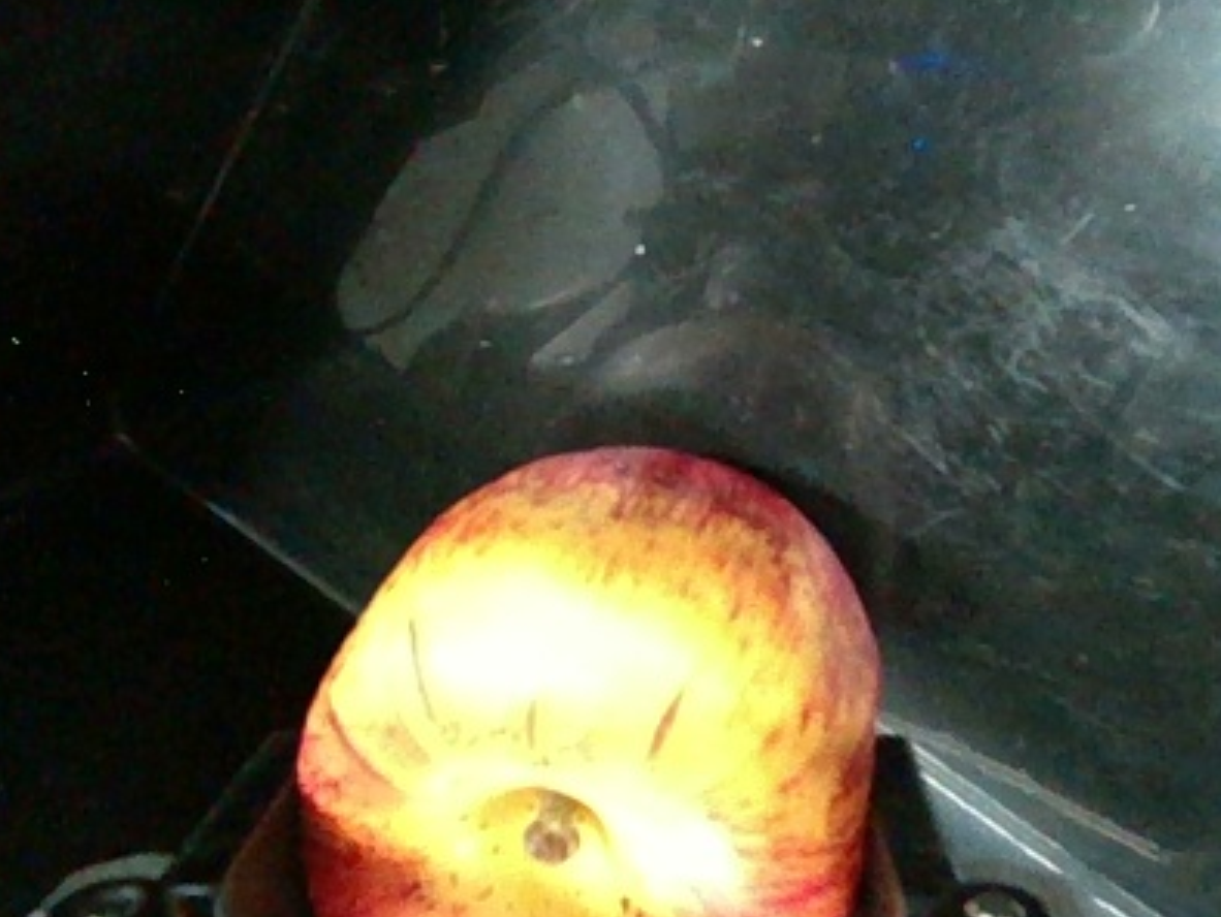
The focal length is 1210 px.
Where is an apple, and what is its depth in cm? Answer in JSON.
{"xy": [590, 772], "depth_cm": 12.2}
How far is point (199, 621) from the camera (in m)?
0.183
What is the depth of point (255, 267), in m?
0.188
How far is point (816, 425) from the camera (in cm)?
17.2
